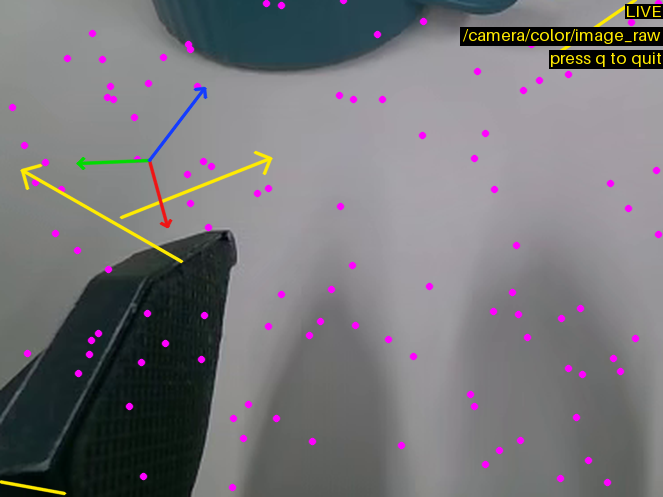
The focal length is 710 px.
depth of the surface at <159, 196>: 15.1 cm
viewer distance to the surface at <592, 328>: 12.3 cm
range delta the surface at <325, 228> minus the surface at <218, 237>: 4.6 cm
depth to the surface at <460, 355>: 12.3 cm
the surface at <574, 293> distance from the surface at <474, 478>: 4.0 cm
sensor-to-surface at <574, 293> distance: 12.7 cm
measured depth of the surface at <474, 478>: 11.0 cm
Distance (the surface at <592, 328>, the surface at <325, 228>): 5.5 cm
